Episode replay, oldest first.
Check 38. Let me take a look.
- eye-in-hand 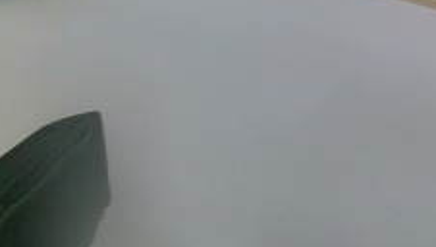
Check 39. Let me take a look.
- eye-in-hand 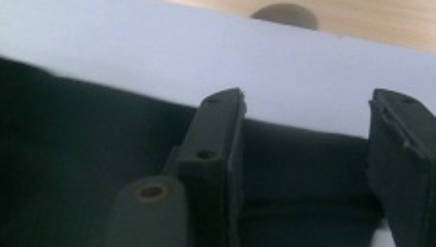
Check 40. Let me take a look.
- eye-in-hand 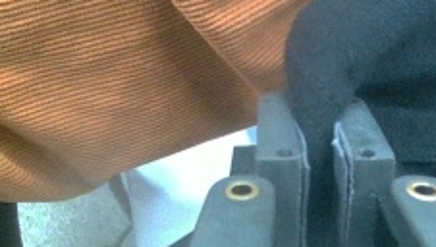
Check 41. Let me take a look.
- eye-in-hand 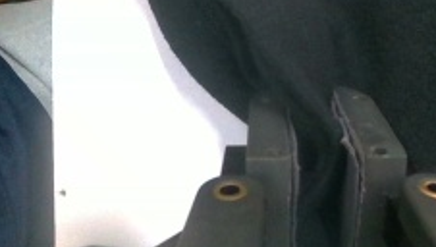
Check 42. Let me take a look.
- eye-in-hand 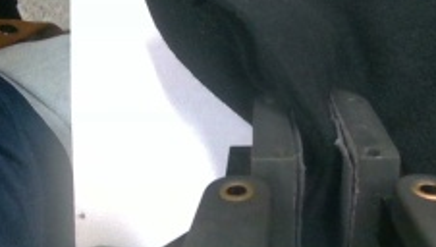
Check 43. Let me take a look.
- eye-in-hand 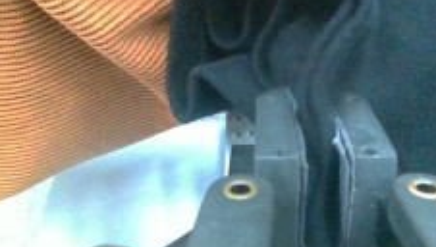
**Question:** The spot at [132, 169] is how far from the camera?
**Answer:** Roughly 23.1 cm from the viewpoint.

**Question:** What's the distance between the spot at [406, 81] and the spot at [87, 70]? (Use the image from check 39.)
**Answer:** Estimated: 18.2 cm.

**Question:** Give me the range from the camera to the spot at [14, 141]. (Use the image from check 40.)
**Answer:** 15.6 cm from the camera.

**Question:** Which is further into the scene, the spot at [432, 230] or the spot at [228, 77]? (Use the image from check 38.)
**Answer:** Probably the spot at [228, 77].

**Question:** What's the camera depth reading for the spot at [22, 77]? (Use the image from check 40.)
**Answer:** It's 14.3 cm away.

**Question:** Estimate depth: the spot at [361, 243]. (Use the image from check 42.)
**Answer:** It's roughly 7.9 cm from the lens.

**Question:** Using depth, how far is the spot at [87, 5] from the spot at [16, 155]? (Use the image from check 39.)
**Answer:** Roughly 13.4 cm in a straight line.

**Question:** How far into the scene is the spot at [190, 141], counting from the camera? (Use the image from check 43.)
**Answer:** 23.4 cm.

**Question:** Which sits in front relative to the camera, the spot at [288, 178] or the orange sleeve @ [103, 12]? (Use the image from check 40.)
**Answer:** The spot at [288, 178] is closer to the camera.

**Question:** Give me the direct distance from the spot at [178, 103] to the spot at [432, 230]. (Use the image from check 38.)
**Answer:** Roughly 15.8 cm in a straight line.

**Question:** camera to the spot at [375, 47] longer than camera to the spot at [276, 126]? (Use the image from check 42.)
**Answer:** yes

